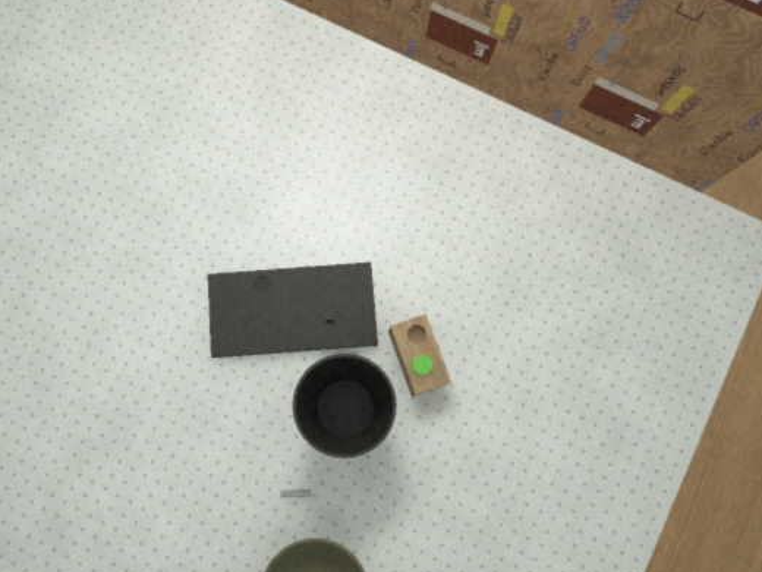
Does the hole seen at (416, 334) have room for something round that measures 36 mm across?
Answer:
no
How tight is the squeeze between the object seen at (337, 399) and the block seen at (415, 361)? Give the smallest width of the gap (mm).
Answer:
31 mm
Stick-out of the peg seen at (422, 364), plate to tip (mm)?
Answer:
6 mm
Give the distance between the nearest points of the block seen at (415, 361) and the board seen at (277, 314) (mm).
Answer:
12 mm
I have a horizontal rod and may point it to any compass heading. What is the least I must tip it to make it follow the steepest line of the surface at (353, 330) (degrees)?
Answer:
0°
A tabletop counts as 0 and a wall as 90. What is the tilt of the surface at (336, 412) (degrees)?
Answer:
0°
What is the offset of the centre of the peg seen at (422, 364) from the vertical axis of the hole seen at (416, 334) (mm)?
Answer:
31 mm
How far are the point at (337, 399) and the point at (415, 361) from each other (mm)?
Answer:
92 mm
